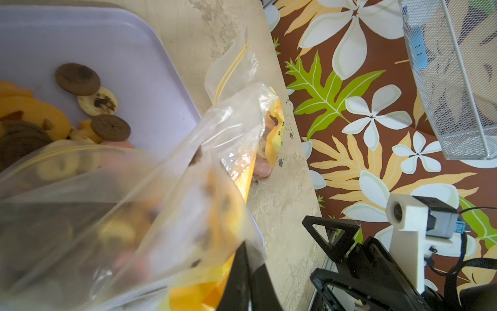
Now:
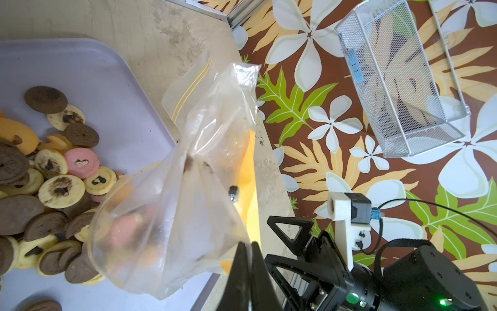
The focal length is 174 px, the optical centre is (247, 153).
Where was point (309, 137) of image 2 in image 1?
[344, 131]
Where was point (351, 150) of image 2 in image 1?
[394, 148]
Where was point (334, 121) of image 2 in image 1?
[376, 114]
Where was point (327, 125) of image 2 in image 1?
[367, 118]
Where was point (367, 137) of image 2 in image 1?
[416, 133]
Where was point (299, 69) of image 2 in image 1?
[339, 53]
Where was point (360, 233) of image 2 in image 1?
[431, 248]
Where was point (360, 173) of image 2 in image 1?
[403, 174]
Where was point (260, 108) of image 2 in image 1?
[289, 97]
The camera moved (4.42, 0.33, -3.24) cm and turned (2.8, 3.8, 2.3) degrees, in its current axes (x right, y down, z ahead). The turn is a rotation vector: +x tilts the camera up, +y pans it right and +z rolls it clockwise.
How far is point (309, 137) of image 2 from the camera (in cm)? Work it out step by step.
Same point in image 1: (344, 131)
Lens distortion: small
Without the rotation = (344, 131) rotated by (-2.8, -3.8, -2.3) degrees = (328, 137)
Disparity in x = 328 - 309 = 19 px
Pixels from centre = 328 - 247 = 81 px
Depth = (focal length × move right - pixels from centre × move ahead) / disparity = (174 × 4.42 - 81 × (-3.24)) / 19 = (769.08 - (-262.44)) / 19 = 1031.52 / 19 = 54.3 cm
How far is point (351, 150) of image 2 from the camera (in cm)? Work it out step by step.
Same point in image 1: (394, 148)
Lens distortion: small
Without the rotation = (394, 148) rotated by (-2.8, -3.8, -2.3) degrees = (375, 151)
Disparity in x = 375 - 351 = 24 px
Pixels from centre = 375 - 247 = 128 px
Depth = (focal length × move right - pixels from centre × move ahead) / disparity = (174 × 4.42 - 128 × (-3.24)) / 24 = (769.08 - (-414.72)) / 24 = 1183.8 / 24 = 49.3 cm
